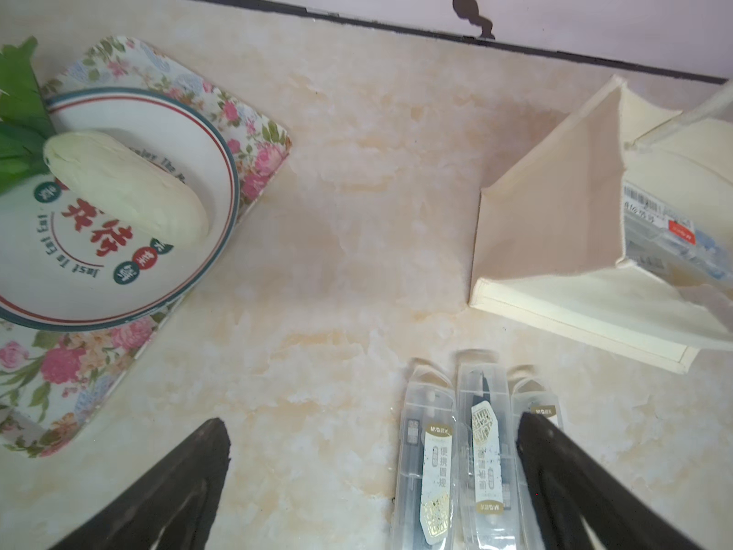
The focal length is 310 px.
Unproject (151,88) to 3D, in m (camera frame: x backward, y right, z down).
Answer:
(-0.298, -0.212, -0.172)

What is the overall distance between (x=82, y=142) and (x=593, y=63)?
62.4 cm

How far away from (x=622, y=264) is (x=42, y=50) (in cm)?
51.1

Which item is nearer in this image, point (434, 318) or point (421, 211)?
point (434, 318)

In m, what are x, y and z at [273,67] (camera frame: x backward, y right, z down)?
(-0.333, -0.103, -0.215)

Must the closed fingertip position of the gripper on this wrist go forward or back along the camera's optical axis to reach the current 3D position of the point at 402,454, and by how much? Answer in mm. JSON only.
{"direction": "forward", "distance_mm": 145}

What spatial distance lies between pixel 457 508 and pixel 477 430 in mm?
53

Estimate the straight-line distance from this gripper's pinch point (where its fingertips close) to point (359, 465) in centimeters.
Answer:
17.4

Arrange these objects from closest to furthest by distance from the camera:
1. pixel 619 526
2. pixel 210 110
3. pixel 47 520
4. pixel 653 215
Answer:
1. pixel 619 526
2. pixel 47 520
3. pixel 653 215
4. pixel 210 110

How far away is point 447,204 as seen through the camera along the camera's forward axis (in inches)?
12.66

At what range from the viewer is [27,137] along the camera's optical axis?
0.238m

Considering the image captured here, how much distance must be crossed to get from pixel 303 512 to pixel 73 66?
1.344 ft

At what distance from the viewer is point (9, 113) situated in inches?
9.45

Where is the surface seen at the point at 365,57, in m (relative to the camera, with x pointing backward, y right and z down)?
(-0.359, -0.001, -0.244)

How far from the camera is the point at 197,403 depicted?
0.239 metres

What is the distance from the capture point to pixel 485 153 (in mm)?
348

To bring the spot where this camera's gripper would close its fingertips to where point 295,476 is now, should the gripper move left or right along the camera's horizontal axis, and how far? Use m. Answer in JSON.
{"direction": "left", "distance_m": 0.054}

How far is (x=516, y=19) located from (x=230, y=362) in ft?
1.741

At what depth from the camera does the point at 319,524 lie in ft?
0.756

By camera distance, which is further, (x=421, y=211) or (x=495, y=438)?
(x=421, y=211)

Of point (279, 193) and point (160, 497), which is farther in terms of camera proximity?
point (279, 193)

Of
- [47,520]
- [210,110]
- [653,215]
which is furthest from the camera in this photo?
[210,110]

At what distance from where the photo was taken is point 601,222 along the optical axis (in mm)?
177

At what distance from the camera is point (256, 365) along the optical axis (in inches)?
9.93

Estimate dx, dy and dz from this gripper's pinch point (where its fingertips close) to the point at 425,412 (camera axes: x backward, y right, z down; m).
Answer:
(-0.151, 0.046, 0.055)

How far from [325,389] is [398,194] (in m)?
0.189

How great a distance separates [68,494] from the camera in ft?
0.700
